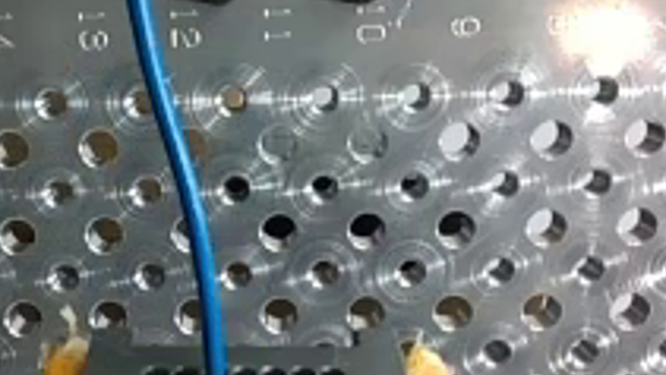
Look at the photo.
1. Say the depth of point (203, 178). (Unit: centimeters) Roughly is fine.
21 centimetres
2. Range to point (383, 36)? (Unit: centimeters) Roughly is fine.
21 centimetres
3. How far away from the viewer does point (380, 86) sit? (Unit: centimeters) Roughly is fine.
21 centimetres
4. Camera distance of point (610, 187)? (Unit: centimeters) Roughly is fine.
22 centimetres
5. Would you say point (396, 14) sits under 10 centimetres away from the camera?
no
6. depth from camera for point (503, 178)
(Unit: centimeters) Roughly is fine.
22 centimetres
